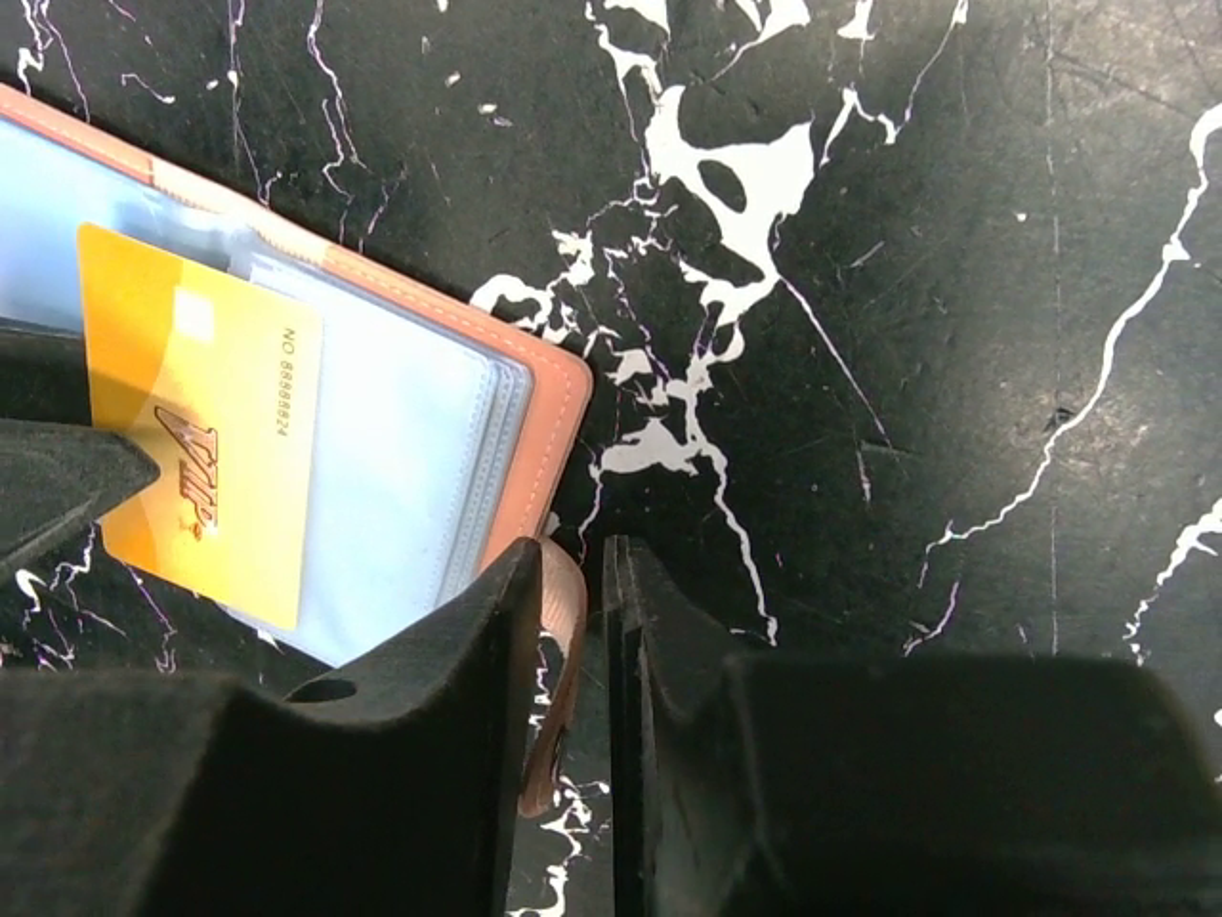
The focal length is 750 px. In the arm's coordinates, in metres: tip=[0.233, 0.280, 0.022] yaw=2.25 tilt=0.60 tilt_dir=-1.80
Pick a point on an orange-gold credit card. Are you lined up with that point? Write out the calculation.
Orange-gold credit card: pixel (201, 358)
Where the gripper would land if lowered vertically: (587, 531)
Offset right in the image ≈ -0.077 m
Offset up in the image ≈ 0.033 m
Image right, in the arm's axes = (cos(yaw), sin(yaw)) = (cos(2.25), sin(2.25)) = (-0.628, 0.778)
Image up, in the arm's axes = (-sin(yaw), cos(yaw)) = (-0.778, -0.628)
Move = offset right × image right + offset up × image up = -0.077 × (-0.628, 0.778) + 0.033 × (-0.778, -0.628) = (0.023, -0.081) m
Target = tip + move = (0.233, 0.280) + (0.023, -0.081) = (0.256, 0.199) m
Length of the move = √(0.023² + (-0.081)²) = 0.084 m
Lined up (within 0.02 m)? 0.084 ≥ 0.02, so no
